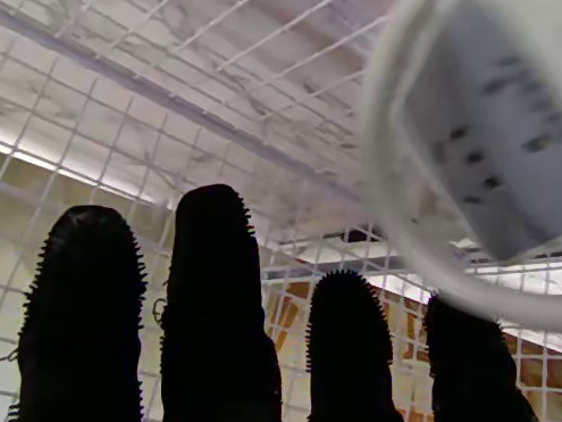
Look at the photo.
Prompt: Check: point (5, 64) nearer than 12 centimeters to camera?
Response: no

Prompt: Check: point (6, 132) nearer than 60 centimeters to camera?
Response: yes

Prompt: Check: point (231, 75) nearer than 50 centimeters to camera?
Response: yes

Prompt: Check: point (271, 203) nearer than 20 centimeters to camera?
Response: no

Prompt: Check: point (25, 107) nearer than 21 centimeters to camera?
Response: no

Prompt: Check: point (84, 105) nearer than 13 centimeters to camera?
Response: no

